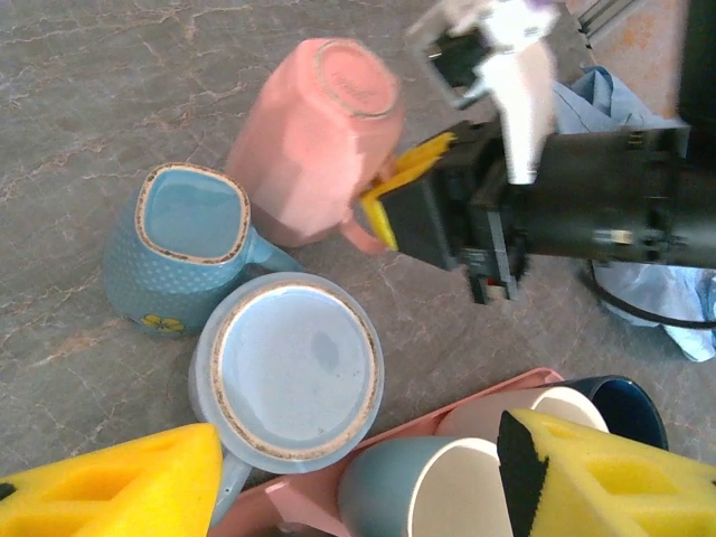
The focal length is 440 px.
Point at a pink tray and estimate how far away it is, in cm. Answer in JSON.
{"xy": [302, 498], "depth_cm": 28.3}
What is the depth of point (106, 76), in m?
0.312
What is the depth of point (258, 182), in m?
0.253
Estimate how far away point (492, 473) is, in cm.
24.5
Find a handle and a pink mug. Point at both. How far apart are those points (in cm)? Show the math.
Handle: at (361, 239), depth: about 29.3 cm
Pink mug: at (319, 137), depth: about 21.5 cm
Difference in the image plane: about 5.0 cm
Depth difference = 29.3 - 21.5 = 7.8 cm
Distance = sqrt(difference in the image plane^2 + depth difference^2) = sqrt(5.0^2 + 7.8^2) = 9.3 cm
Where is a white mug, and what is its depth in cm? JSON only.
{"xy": [476, 418], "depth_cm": 30.2}
